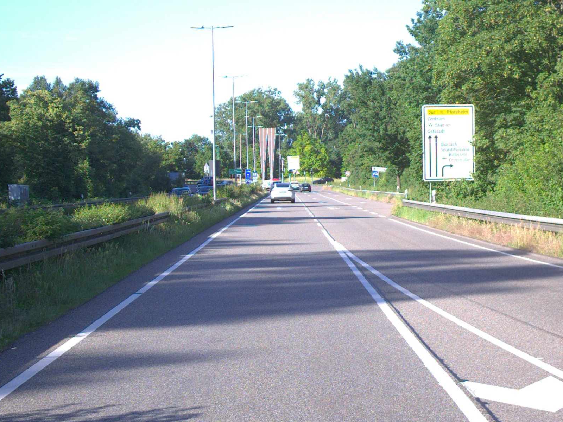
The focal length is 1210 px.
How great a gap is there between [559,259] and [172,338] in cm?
1490

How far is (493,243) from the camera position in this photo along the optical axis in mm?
32070

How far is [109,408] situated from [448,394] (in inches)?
101

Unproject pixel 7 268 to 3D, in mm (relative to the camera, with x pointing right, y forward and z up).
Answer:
(-3459, 15231, -722)

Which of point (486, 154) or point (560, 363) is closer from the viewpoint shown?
point (560, 363)

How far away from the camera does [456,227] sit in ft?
126

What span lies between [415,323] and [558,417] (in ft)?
18.8

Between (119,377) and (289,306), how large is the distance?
593 centimetres

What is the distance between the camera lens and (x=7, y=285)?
1577 centimetres

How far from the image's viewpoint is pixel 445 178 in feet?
168

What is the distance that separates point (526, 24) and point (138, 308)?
113ft

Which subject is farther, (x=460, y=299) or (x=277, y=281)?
(x=277, y=281)

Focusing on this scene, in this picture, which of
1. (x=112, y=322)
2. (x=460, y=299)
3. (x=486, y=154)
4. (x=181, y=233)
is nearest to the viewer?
(x=112, y=322)

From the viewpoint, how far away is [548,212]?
1340 inches

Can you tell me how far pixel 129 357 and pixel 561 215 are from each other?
22030mm

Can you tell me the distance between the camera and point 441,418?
821 cm

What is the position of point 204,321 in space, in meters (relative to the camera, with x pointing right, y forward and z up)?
(-0.90, 14.10, -1.29)

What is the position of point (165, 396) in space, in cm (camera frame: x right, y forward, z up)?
(-87, 905, -138)

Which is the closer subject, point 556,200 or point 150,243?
point 150,243

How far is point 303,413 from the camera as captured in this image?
8.35 meters

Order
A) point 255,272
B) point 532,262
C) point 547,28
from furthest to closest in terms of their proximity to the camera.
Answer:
point 547,28
point 532,262
point 255,272

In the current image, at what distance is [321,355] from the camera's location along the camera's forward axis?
11174mm

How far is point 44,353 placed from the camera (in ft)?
37.1
